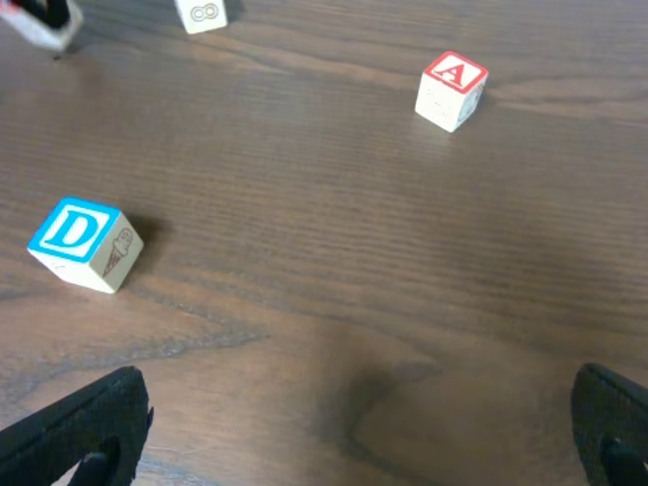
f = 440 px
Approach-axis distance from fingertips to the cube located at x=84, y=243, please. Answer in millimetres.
Roughly 99 millimetres.

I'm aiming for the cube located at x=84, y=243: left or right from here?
Left.

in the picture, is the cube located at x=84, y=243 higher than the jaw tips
Yes.

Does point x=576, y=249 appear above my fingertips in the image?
Yes.

